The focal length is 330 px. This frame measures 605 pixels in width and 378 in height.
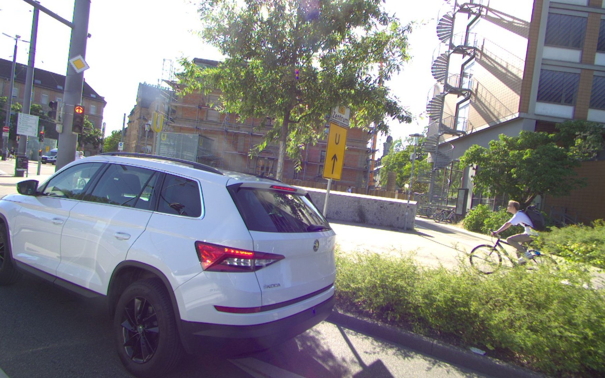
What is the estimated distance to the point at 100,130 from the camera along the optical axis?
7394cm

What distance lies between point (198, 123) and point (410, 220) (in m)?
26.0

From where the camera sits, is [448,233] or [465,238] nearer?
[465,238]

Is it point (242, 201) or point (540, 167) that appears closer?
point (242, 201)

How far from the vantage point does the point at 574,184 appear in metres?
17.5

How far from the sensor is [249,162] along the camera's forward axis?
33747 mm

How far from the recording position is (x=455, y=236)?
55.2ft

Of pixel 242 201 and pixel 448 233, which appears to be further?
pixel 448 233

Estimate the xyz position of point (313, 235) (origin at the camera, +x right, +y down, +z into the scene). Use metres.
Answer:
(0.09, 0.37, 2.76)

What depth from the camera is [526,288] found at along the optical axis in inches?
150

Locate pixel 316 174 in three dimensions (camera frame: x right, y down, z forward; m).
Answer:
(1.44, -1.40, 34.46)

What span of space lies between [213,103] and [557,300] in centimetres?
548

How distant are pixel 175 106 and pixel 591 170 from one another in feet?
114

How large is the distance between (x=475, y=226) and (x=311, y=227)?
2037 centimetres

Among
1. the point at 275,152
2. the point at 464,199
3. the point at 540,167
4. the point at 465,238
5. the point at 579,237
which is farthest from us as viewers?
the point at 275,152

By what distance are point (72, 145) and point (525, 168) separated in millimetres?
21168

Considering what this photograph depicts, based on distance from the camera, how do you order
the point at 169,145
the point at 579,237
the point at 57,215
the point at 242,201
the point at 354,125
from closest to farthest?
the point at 242,201, the point at 57,215, the point at 354,125, the point at 579,237, the point at 169,145

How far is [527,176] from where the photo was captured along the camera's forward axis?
59.7 feet

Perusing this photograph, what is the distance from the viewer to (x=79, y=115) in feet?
33.2

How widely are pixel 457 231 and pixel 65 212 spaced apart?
65.6 feet

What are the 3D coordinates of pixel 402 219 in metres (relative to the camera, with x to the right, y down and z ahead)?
(4.65, 1.37, 15.62)

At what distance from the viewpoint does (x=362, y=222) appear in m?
15.9

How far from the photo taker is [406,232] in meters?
14.2
